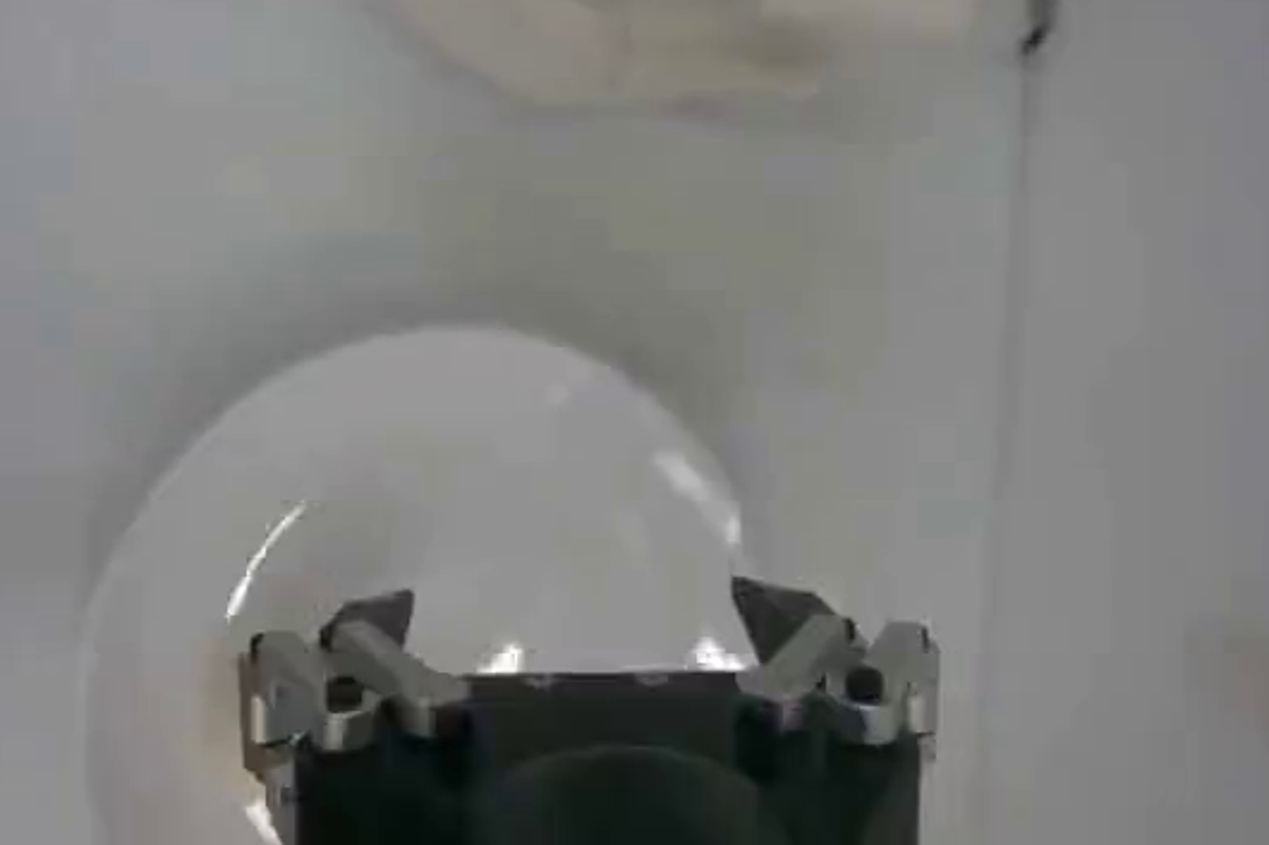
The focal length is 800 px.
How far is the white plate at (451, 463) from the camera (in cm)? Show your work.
True size ~ 28.2 cm
Edge pixels: (83, 676), (698, 445)
Size in the image = sqrt((698 - 83)**2 + (676 - 445)**2) = 657 px
Distance = focal length * true size / size in the image = 800 * 28.2 / 657 = 34.3 cm
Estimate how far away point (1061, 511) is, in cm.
48.4
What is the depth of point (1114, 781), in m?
0.493
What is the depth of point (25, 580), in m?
0.306
